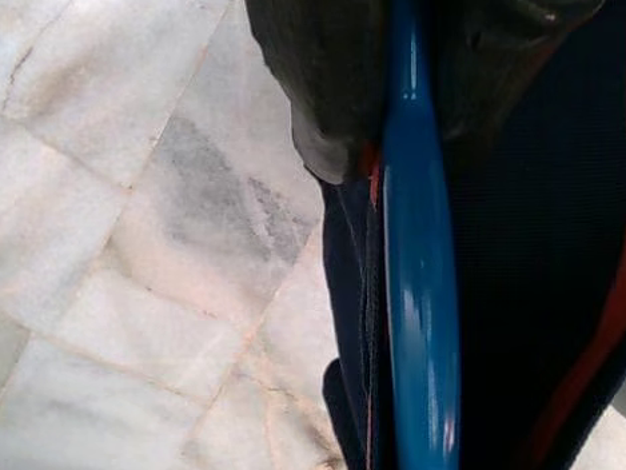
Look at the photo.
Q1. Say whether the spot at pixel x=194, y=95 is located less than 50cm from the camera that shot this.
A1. no

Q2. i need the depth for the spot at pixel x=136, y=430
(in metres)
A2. 0.866m

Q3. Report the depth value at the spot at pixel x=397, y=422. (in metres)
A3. 0.068m

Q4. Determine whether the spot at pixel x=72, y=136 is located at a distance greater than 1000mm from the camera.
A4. no

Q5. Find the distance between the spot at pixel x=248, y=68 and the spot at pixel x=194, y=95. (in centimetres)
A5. 8.1cm

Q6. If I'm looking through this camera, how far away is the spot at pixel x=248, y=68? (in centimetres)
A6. 68.8cm

